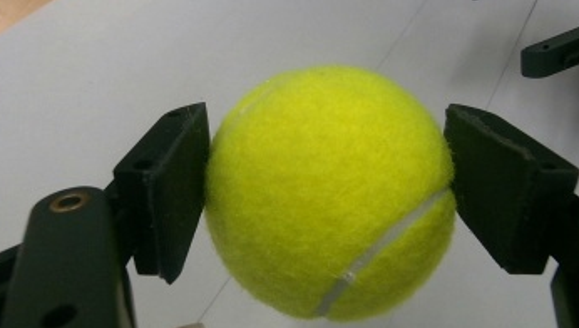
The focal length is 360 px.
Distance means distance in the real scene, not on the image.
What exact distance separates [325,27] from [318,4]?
0.035 meters

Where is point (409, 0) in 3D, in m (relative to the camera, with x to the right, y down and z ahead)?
(0.120, -0.163, 0.355)

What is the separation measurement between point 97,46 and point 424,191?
0.330m

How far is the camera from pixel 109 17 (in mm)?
337

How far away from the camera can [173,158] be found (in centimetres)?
7.8

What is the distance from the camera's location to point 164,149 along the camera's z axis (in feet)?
0.254

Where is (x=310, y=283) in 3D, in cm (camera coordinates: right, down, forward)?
(0.4, 2.3, 6.8)

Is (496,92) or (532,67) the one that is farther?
(496,92)

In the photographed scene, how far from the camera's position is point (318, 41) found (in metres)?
0.324

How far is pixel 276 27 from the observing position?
33.2 centimetres

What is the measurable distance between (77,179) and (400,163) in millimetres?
245

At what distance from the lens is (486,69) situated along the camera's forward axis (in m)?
0.307

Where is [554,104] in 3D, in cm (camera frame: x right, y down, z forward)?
(21.7, -4.9, 28.7)

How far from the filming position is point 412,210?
0.068 m

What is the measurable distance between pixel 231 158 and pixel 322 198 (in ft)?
0.071

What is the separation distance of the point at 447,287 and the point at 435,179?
172mm

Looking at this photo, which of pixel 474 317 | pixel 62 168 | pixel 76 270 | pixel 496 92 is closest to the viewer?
pixel 76 270

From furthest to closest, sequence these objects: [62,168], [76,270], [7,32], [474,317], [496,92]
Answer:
[7,32] > [496,92] > [62,168] > [474,317] > [76,270]

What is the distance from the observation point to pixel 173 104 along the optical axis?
0.284m

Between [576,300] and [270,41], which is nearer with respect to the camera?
[576,300]

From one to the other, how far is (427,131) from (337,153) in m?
0.022

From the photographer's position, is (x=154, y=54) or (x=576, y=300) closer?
(x=576, y=300)

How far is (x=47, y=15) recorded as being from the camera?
13.34 inches
